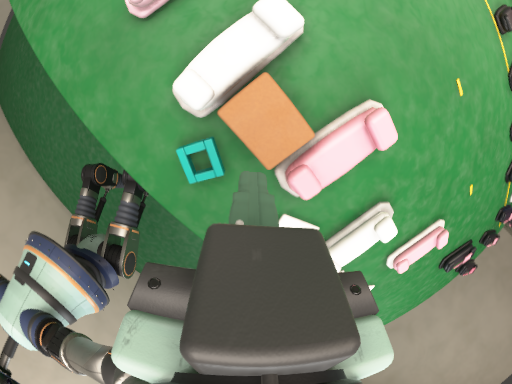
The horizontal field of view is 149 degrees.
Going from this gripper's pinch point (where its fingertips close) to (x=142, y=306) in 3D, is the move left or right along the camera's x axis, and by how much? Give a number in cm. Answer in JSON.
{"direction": "left", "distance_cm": 3.0}

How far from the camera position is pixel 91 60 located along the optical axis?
0.873ft

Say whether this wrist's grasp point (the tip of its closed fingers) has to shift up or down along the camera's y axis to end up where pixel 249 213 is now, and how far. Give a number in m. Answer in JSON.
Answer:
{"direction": "down", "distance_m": 0.022}

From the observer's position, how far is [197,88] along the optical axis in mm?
269

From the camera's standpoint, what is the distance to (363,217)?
455 mm

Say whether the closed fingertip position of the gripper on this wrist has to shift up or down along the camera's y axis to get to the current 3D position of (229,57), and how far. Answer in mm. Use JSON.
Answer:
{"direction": "up", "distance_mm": 199}

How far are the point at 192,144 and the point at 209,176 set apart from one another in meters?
0.07

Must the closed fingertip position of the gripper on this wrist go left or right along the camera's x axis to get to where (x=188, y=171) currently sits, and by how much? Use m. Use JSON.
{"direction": "left", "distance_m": 0.135}

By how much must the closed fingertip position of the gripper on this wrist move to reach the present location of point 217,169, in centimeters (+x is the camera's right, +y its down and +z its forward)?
(-7.4, -3.5, 21.8)

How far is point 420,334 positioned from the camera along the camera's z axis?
1485mm

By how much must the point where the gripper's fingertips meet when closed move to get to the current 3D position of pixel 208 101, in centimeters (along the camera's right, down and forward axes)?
(-7.4, -13.6, 12.1)

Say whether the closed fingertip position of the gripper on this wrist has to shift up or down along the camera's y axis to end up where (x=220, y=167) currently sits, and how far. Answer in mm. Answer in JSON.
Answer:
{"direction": "up", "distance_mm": 39}

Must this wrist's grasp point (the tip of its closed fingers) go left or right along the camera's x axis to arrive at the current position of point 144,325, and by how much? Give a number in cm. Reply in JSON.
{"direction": "left", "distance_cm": 2.7}

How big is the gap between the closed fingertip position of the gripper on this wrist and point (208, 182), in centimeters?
27.6

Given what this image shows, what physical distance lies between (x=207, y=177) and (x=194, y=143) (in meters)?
0.07

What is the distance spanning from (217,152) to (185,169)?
0.08 meters

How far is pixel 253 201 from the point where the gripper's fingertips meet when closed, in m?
0.05

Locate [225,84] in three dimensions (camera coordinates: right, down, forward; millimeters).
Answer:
(-49, -172, 281)

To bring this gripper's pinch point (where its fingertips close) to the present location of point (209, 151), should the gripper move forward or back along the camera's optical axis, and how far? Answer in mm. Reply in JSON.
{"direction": "forward", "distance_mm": 199}

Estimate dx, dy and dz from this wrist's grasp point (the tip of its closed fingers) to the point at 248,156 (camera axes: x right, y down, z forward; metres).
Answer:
(-0.012, -0.062, 0.228)
